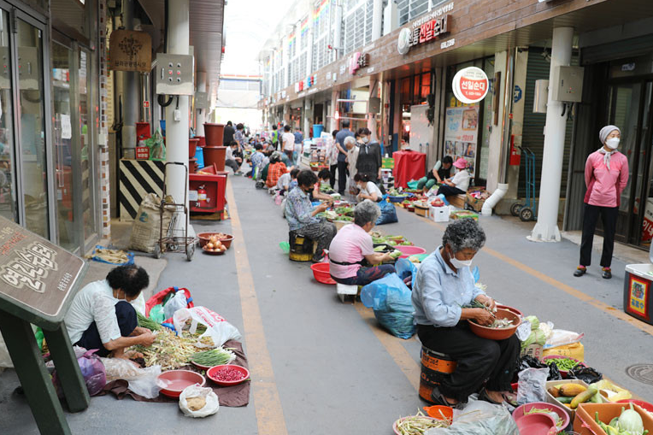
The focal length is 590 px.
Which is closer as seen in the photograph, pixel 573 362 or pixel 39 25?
pixel 573 362

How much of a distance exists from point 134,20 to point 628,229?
10.0 meters

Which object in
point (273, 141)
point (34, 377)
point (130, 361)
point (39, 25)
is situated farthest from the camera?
point (273, 141)

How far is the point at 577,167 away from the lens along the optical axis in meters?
11.1

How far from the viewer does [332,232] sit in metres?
8.69

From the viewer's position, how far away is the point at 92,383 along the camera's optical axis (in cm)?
417

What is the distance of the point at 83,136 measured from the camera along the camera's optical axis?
8137 millimetres

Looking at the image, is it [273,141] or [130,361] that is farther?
[273,141]

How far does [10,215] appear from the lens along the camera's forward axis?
200 inches

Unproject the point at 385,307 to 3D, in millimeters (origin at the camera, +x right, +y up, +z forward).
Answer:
(591, -893, 5876)

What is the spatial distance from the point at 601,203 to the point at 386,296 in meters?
3.63

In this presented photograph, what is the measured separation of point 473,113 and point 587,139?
4.57 meters

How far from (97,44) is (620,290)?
7.78 m

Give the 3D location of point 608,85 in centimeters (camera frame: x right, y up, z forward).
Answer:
(499, 234, 1042)

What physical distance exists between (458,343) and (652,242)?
3.63 m

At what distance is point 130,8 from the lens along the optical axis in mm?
11478

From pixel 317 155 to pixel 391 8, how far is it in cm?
572

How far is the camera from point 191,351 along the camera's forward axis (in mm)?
4894

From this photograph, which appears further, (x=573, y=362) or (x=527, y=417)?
(x=573, y=362)

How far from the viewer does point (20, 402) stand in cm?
403

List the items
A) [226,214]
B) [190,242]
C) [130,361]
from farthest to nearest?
[226,214]
[190,242]
[130,361]

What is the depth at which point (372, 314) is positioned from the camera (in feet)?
21.2

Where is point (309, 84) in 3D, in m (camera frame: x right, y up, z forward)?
(-0.88, 7.08, 31.59)
